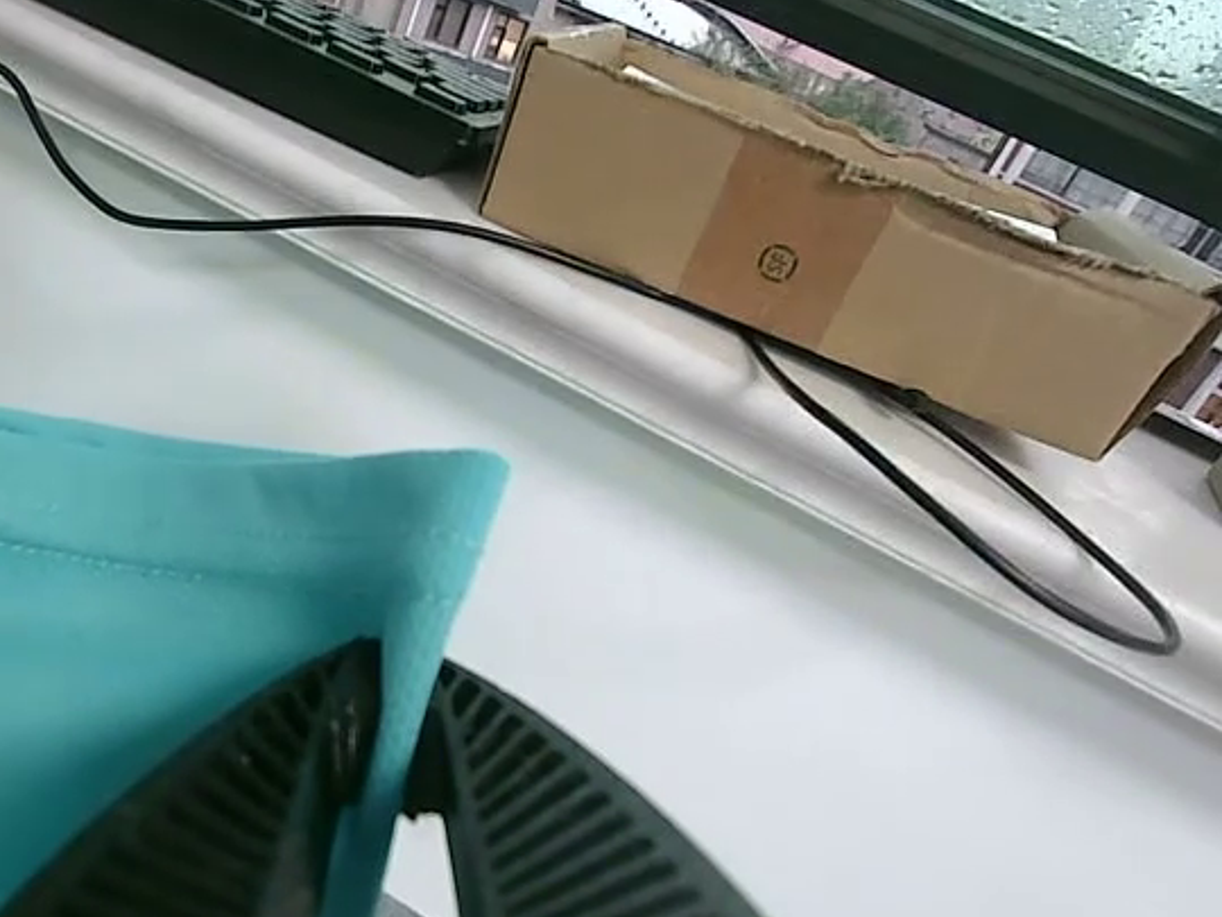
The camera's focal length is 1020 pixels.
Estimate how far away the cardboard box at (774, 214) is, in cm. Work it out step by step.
True size ≈ 19.2 cm
Opposite edges: (511, 108), (1174, 376)
Apparent size = √((1174 - 511)² + (376 - 108)²) = 715 px
Distance = focal length · true size / apparent size = 1020 · 19.2 / 715 = 27.4 cm
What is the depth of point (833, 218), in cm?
27.4
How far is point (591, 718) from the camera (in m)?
0.355
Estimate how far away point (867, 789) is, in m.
0.332
